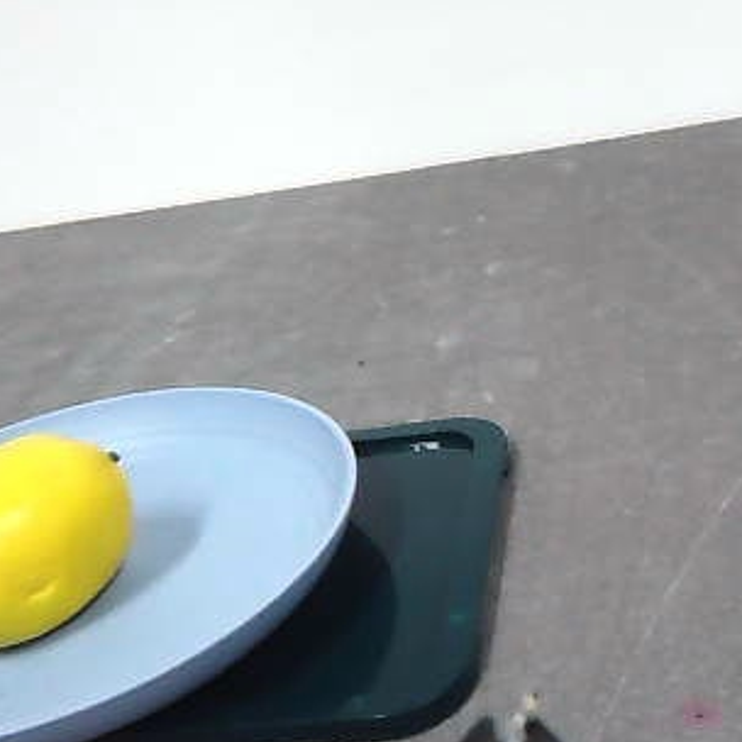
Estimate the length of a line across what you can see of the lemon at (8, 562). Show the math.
True size ≈ 6.2 cm
Opposite edges: (8, 443), (8, 645)
Size in the image = 645 - 443 = 202 px
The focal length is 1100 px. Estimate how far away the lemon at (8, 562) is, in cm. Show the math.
Distance from the camera = focal length * true size / size in the image = 1100 * 6.2 / 202 = 33.8 cm
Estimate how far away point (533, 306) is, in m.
0.515
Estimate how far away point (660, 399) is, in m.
0.423
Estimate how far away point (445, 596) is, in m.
0.335
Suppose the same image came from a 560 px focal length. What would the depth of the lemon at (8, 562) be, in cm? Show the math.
Distance from the camera = focal length * true size / size in the image = 560 * 6.2 / 202 = 17.2 cm
